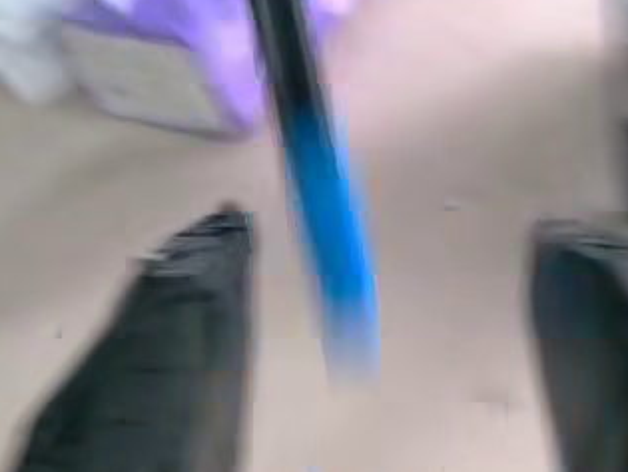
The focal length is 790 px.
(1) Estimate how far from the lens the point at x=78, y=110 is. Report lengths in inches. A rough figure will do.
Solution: 15 inches
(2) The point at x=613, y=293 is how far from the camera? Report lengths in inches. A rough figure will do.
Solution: 3 inches
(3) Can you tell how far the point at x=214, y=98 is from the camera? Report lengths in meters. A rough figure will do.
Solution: 0.31 meters
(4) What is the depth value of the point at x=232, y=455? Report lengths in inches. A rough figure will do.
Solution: 3 inches
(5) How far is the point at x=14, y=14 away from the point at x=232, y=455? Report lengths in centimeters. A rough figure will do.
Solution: 31 centimeters
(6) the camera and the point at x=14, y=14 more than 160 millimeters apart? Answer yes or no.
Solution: yes
